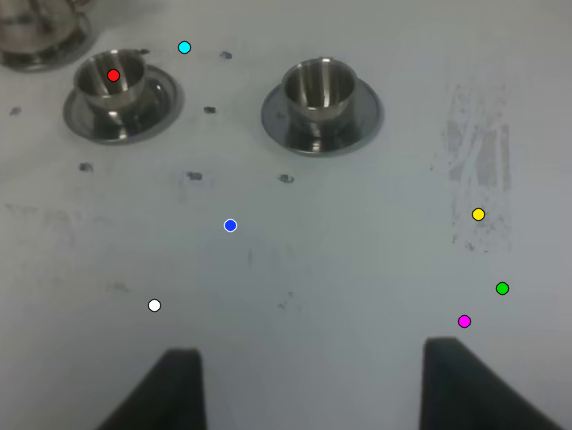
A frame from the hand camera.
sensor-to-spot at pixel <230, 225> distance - 46 centimeters
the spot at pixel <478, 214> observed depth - 45 centimeters
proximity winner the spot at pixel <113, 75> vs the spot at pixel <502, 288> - the spot at pixel <502, 288>
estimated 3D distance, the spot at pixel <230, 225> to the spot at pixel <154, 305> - 8 centimeters
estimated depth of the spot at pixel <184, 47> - 60 centimeters
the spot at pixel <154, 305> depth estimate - 43 centimeters
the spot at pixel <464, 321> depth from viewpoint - 40 centimeters
